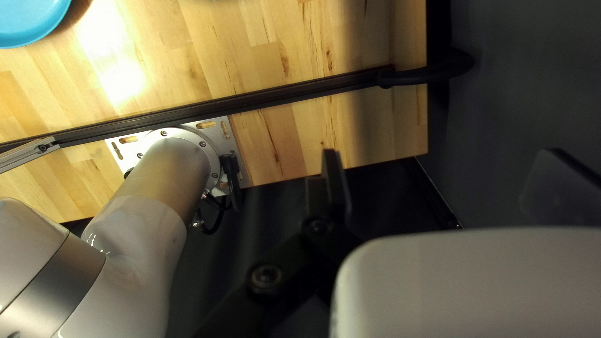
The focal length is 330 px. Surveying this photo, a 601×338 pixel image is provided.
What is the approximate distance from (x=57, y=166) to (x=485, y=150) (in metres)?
0.66

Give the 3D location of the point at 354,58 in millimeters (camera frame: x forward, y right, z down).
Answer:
(441, 75, -145)

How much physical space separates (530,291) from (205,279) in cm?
58.3

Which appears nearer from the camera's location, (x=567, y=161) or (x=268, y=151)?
(x=567, y=161)

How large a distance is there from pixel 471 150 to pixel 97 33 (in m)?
0.57

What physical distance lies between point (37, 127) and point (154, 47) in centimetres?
22.2

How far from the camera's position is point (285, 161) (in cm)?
51.6

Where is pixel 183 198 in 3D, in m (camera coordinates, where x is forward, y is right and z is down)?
(0.385, -0.132, 0.035)

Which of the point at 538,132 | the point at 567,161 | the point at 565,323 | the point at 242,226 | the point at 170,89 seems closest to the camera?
the point at 565,323

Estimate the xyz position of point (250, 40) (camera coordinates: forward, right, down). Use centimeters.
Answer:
(42.6, -6.0, -16.3)

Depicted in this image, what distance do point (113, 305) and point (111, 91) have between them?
311 mm

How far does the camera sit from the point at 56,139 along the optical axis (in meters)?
0.48

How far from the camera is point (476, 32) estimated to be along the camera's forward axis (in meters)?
0.47

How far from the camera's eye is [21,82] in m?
0.45

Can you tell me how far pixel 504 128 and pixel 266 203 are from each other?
16.08 inches

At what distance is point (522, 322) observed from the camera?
5.9 cm

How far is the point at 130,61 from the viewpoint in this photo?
436 millimetres

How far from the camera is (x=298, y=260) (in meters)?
0.10

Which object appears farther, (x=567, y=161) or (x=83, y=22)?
(x=83, y=22)

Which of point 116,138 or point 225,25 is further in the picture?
point 116,138

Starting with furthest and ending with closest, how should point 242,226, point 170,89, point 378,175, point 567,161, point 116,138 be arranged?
point 378,175
point 242,226
point 116,138
point 170,89
point 567,161

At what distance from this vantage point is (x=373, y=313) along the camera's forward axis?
0.210 ft

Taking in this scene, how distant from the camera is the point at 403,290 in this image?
0.07m
